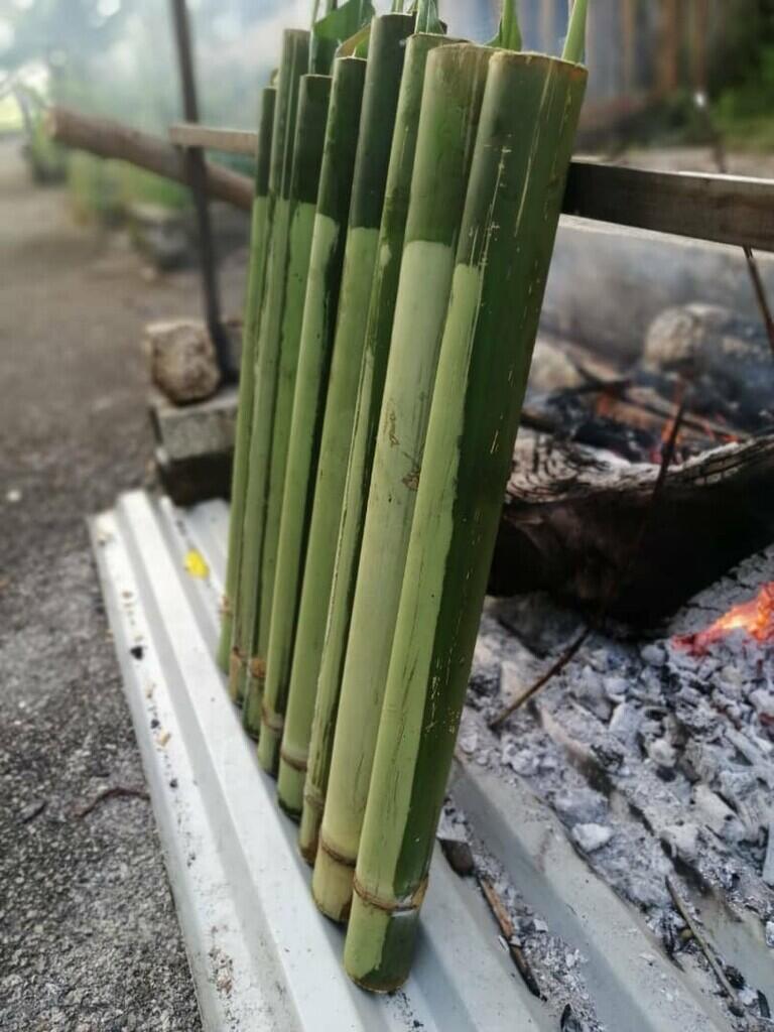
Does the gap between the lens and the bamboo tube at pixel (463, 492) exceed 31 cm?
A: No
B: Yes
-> B
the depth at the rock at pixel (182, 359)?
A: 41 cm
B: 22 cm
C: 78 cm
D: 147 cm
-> D
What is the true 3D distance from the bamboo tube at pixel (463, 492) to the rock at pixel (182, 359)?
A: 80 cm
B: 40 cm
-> A
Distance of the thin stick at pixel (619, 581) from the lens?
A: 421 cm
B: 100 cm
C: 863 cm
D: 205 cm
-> B
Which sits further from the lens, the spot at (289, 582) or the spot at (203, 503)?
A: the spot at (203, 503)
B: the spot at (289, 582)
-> A
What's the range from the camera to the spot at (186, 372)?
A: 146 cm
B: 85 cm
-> A
